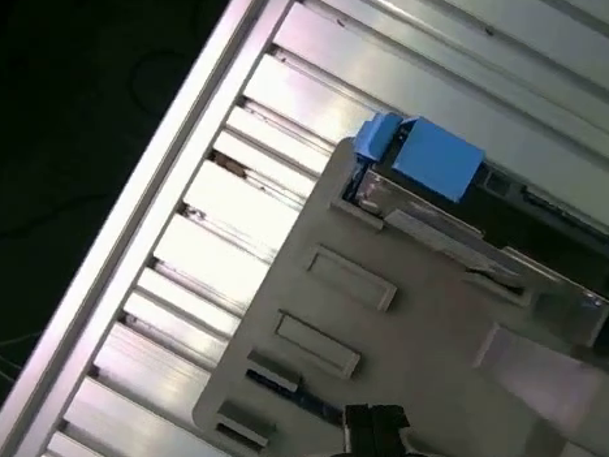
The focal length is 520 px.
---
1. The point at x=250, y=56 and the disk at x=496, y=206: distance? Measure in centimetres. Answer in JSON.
{"value_cm": 22.0}
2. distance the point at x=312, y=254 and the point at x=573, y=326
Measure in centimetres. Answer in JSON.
{"value_cm": 16.2}
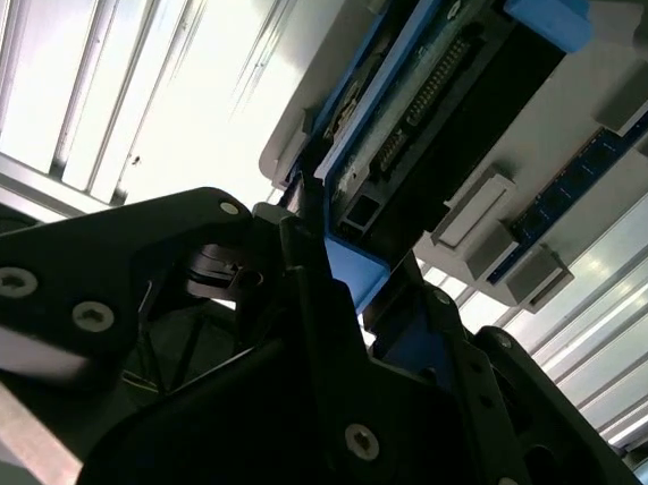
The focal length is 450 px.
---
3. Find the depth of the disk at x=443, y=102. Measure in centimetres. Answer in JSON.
{"value_cm": 10.1}
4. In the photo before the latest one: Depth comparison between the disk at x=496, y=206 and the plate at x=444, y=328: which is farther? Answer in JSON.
{"value": "plate"}
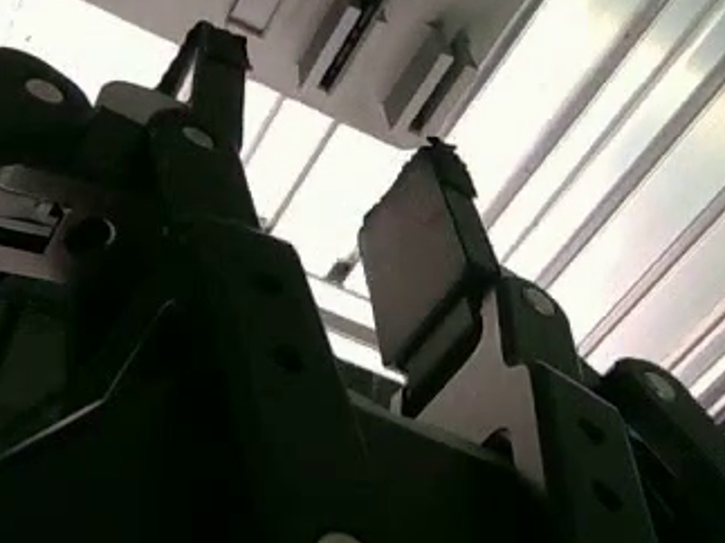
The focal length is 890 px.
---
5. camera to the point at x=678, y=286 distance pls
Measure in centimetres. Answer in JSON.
{"value_cm": 40.1}
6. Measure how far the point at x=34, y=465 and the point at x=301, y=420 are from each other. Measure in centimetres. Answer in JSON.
{"value_cm": 2.2}
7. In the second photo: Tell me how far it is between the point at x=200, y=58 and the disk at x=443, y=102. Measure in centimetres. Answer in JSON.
{"value_cm": 18.3}
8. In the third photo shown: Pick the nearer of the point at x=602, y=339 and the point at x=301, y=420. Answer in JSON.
{"value": "point at x=301, y=420"}
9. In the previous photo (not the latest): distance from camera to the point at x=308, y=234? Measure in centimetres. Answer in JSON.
{"value_cm": 11.3}
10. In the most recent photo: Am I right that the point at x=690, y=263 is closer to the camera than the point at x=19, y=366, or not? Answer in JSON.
{"value": true}
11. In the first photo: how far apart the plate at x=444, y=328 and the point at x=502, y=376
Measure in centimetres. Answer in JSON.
{"value_cm": 5.1}
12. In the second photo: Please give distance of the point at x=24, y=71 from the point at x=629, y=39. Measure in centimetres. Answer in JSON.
{"value_cm": 28.0}
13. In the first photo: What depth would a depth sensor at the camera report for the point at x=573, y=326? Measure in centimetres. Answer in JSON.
{"value_cm": 29.7}
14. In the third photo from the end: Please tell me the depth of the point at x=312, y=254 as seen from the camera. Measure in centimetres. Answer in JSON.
{"value_cm": 31.4}
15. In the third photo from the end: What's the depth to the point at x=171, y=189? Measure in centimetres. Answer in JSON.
{"value_cm": 33.9}
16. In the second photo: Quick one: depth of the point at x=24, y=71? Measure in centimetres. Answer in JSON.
{"value_cm": 24.6}
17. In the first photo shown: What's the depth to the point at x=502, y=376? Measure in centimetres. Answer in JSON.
{"value_cm": 27.5}
